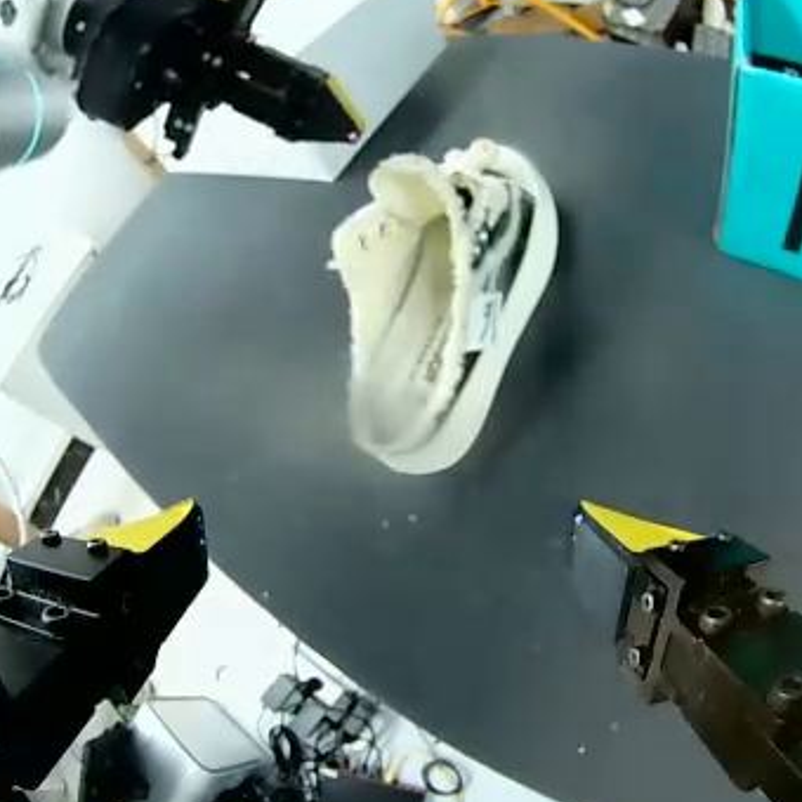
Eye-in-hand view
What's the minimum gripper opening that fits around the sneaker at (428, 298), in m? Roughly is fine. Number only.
0.12

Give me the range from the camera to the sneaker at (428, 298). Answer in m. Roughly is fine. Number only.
0.33

